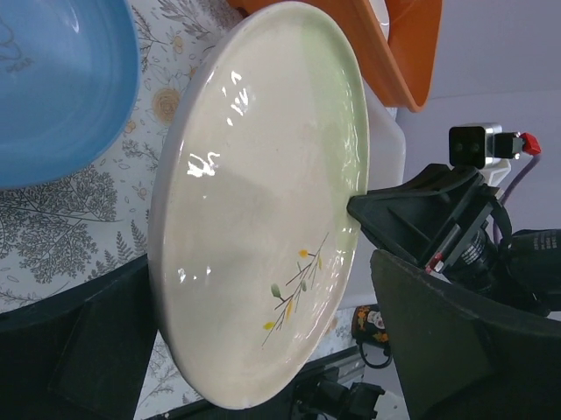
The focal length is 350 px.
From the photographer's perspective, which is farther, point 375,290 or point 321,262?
point 321,262

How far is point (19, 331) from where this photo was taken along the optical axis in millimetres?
61

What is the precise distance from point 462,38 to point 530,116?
0.294 metres

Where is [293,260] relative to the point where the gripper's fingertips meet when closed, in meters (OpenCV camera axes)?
(0.013, 0.010, 0.054)

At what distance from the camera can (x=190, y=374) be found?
12.3cm

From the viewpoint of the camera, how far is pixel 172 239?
0.341 ft

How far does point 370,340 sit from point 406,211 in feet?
2.090

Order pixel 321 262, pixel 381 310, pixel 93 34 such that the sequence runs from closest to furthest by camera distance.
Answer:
pixel 381 310, pixel 321 262, pixel 93 34

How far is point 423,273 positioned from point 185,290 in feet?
0.254

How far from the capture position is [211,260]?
0.127m

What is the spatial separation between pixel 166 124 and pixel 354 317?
0.683 meters

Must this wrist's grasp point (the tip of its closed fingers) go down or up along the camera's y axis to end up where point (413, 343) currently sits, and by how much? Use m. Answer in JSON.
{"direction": "down", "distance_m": 0.022}

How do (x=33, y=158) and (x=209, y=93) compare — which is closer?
(x=209, y=93)

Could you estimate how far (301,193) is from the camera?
201 mm

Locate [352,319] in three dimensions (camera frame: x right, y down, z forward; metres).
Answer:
(0.197, 0.265, 0.854)

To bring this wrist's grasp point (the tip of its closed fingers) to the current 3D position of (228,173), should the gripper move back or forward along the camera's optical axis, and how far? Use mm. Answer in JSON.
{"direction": "back", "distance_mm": 20}

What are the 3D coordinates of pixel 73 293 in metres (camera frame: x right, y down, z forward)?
(-0.054, 0.022, 0.091)

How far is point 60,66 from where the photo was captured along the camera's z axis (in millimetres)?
259

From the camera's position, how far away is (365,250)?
0.597 meters

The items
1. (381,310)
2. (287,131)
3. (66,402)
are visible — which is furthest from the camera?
(287,131)

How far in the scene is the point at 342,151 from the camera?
0.799 feet

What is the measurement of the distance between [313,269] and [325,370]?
1.976 feet

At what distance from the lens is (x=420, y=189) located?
0.298m

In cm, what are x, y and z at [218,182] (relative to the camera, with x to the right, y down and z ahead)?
(-2.0, -1.1, 12.4)

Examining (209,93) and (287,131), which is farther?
(287,131)

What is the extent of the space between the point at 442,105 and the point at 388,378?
76.6 centimetres

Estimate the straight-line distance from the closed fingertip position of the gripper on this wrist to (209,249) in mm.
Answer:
33
